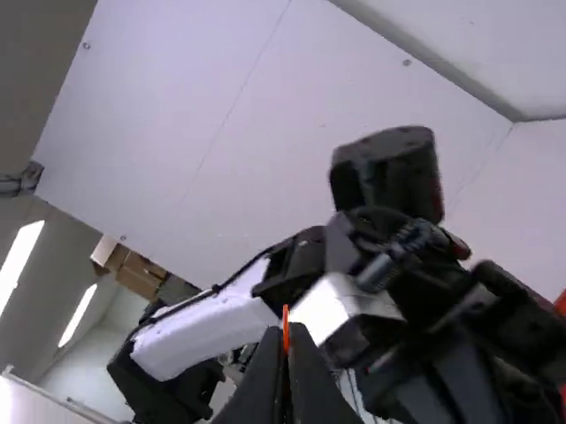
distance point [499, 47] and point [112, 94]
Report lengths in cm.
Somewhere around 82.9 cm.
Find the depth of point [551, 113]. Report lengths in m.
About 0.737 m from the camera.
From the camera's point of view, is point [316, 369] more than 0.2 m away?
no
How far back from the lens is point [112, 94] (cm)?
Maybe 81.9 cm.
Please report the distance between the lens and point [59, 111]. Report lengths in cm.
I'd estimate 83.2 cm.
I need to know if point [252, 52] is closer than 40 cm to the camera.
no
